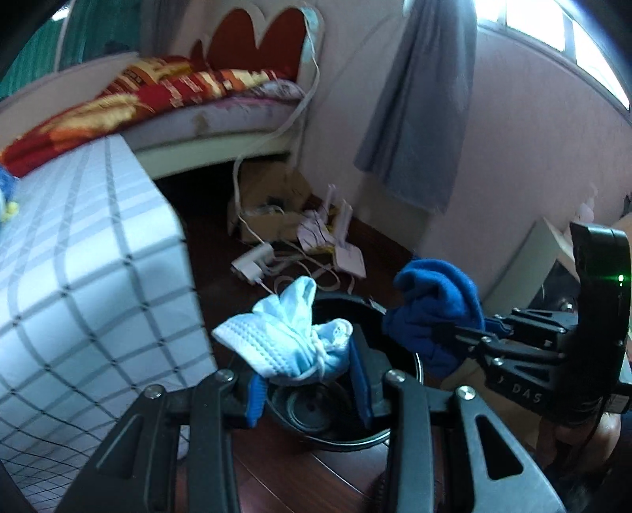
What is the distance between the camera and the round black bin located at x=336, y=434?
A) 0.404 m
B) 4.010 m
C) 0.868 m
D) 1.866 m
A) 0.404 m

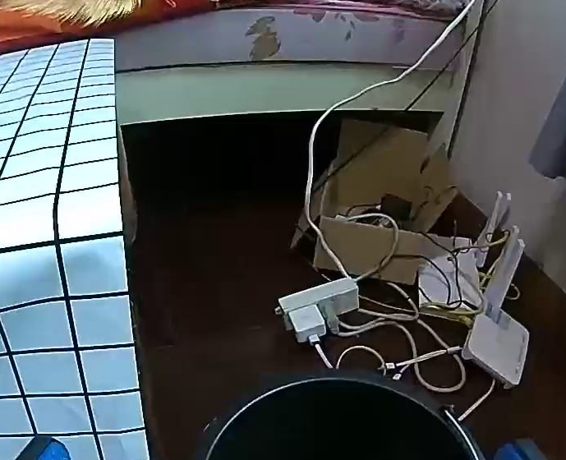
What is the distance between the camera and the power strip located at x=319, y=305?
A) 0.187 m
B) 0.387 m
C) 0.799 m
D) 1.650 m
C) 0.799 m

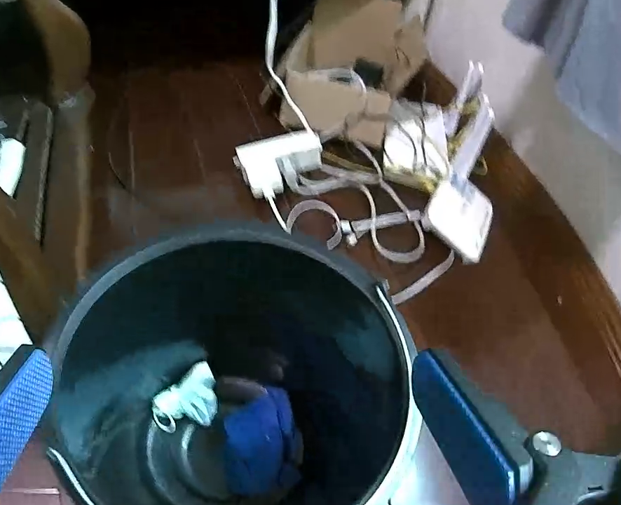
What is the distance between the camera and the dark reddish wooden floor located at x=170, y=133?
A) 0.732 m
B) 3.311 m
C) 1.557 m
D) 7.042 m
A) 0.732 m

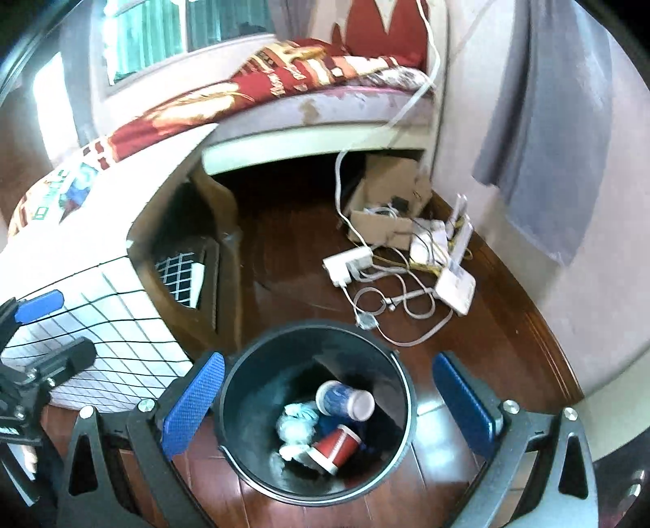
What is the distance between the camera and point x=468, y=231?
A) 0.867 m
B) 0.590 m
B) 0.590 m

